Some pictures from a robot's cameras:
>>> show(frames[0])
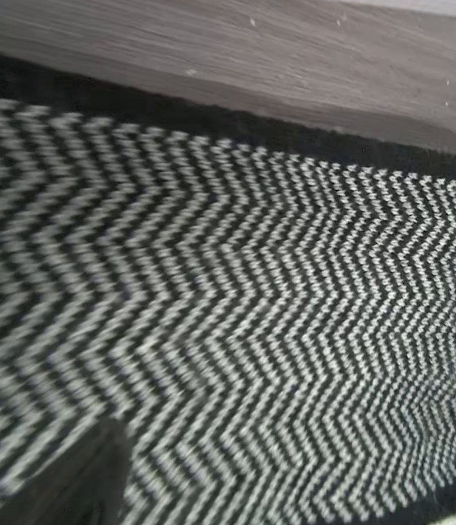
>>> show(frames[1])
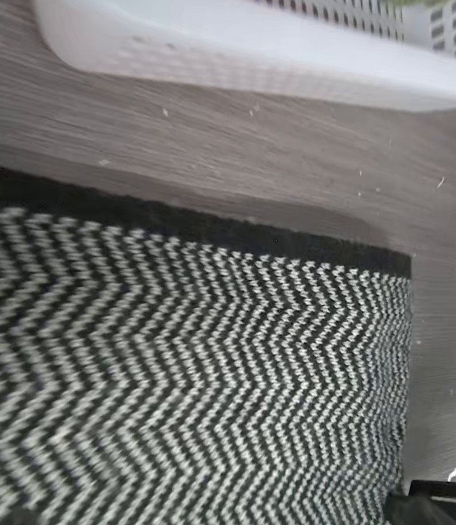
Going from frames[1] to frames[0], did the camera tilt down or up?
down

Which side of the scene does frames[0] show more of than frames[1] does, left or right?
left

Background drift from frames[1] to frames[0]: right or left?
right

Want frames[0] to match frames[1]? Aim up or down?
up

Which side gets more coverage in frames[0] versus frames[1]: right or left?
left

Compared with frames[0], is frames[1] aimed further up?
yes

